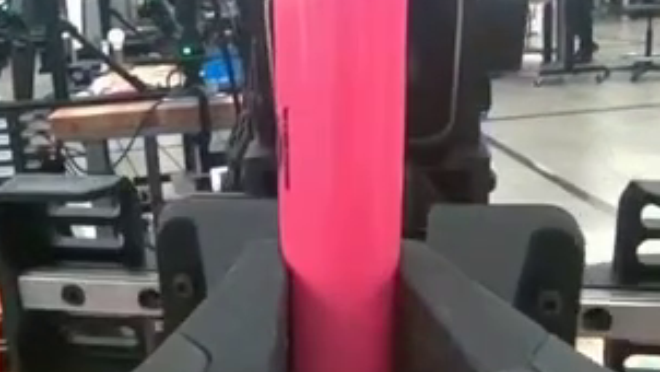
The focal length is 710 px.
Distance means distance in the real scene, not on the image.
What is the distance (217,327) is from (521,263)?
0.298ft

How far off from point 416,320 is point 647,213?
0.107m

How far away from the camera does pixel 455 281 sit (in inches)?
3.65

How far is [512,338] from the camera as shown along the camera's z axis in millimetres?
78

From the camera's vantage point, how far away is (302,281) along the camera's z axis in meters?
0.095

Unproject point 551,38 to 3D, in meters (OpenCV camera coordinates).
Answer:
(1.556, -1.052, 5.176)

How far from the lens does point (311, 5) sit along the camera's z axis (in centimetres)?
8.8

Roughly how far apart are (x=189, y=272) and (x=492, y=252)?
0.066 meters

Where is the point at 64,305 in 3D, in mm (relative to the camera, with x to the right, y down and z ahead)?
(-68, 31, 177)

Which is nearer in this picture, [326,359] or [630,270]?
[326,359]

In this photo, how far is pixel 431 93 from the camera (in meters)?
0.176

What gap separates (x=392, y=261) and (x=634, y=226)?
0.092 metres

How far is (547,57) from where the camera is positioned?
17.011 feet

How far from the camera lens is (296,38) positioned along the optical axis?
0.090 metres

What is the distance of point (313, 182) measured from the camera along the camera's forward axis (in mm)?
92

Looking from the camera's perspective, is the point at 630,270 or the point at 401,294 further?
the point at 630,270

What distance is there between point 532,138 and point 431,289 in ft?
13.266

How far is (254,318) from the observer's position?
79 millimetres

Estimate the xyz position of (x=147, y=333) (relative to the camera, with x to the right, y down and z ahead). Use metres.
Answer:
(-0.048, 0.038, 0.181)

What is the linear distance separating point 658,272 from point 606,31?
5.689 metres
